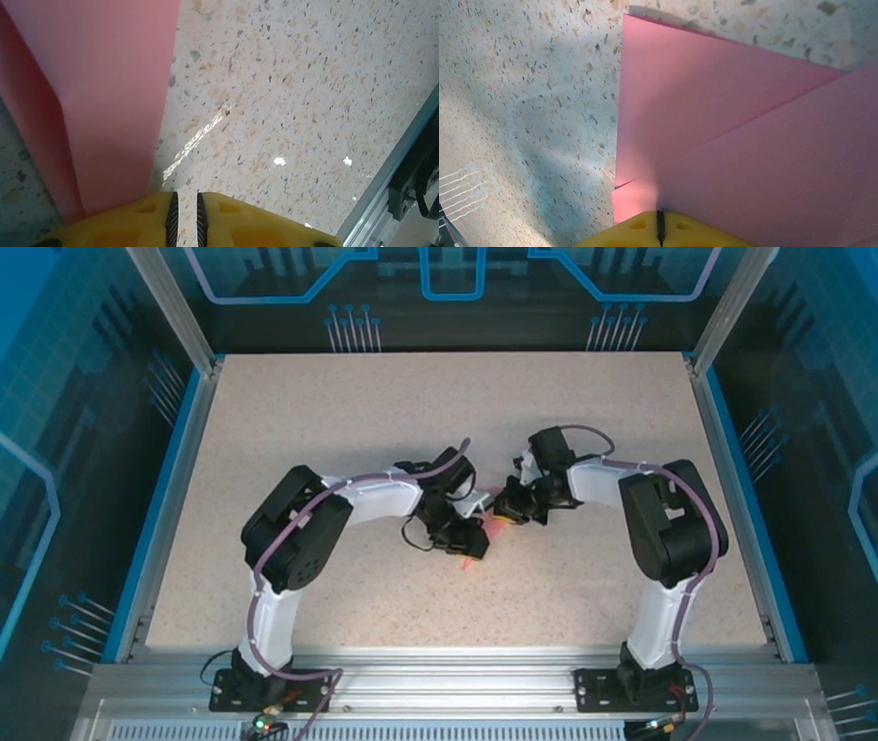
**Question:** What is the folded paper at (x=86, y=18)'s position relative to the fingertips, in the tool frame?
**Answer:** Left: 0.020m, up: 0.058m, back: 0.007m

